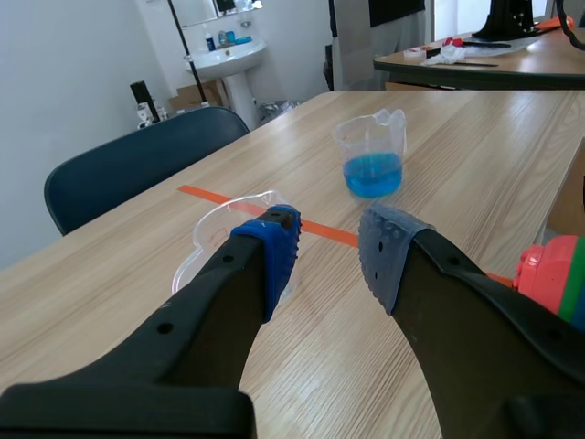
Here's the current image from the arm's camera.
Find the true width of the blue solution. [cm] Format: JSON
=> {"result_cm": 7.5}
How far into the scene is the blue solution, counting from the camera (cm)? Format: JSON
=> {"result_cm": 45.4}
